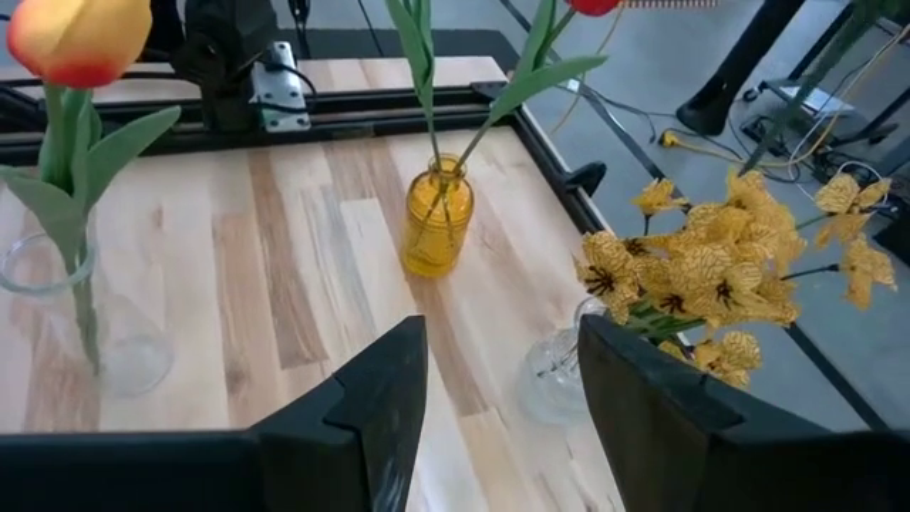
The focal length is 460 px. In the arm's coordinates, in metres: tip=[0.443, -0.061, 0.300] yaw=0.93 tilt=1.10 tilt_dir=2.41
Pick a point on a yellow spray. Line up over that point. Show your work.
Yellow spray: at (711, 278)
Spot straight below the gripper: below the image
Error right in the image: about 0.087 m
Error up in the image: about 0.049 m
Image right, in the arm's axes = (cos(yaw), sin(yaw)) = (cos(0.93), sin(0.93)) = (0.598, 0.802)
Image up, in the arm's axes = (-sin(yaw), cos(yaw)) = (-0.802, 0.598)
Move = error right * image right + error up * image up = 0.087 * (0.598, 0.802) + 0.049 * (-0.802, 0.598) = (0.013, 0.099) m
New position = tip + move = (0.443, -0.061) + (0.013, 0.099) = (0.456, 0.038) m
Length of the move = sqrt(0.013^2 + 0.099^2) = 0.100 m
Lined up before the move (within 0.02 m)? 0.100 >= 0.02, so no
